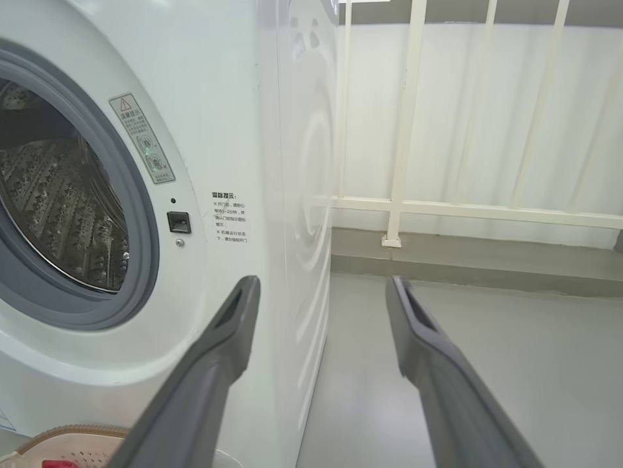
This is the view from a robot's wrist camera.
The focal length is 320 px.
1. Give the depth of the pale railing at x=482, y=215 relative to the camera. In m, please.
1.009
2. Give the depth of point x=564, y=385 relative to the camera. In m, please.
0.646
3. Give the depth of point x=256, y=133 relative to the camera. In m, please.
0.236
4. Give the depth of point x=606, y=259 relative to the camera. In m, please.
1.017
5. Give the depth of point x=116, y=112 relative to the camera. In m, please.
0.266
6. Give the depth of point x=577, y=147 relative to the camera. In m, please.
0.950
